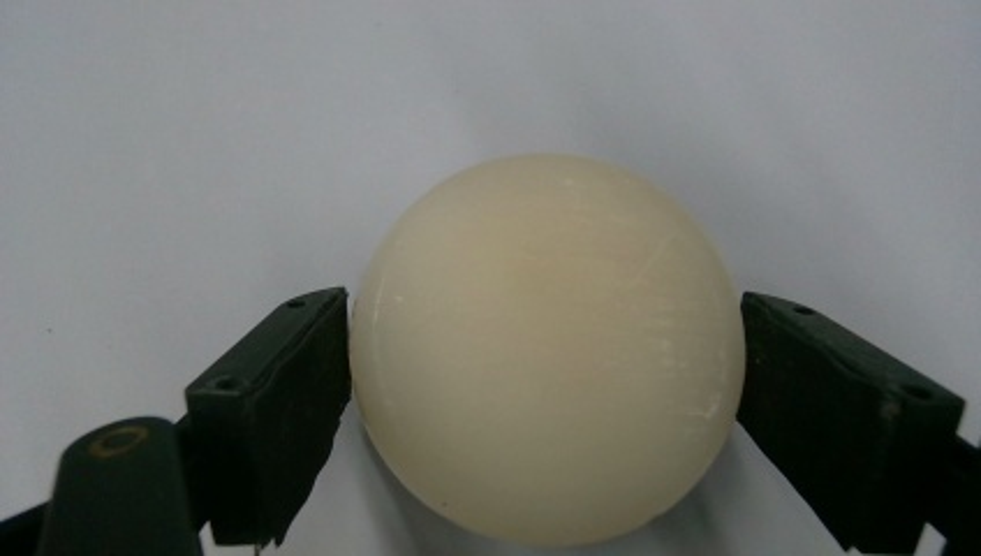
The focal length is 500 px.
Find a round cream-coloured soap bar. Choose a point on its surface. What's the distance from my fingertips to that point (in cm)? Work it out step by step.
Where the fingertips would meet: at (529, 307), depth ≈ 11.2 cm
Round cream-coloured soap bar: at (547, 325), depth ≈ 7.2 cm
Ahead = object depth − fingertip depth = 7.2 − 11.2 = -4.0 cm
Right of the fingertips ≈ -0.1 cm
Down from the fingertips ≈ 0.0 cm
Total distance = √(ahead² + right² + down²) = √((-4.0)² + (-0.1)² + 0.0²) = 4.0 cm
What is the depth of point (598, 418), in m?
0.081
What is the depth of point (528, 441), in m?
0.082
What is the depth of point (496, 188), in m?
0.080
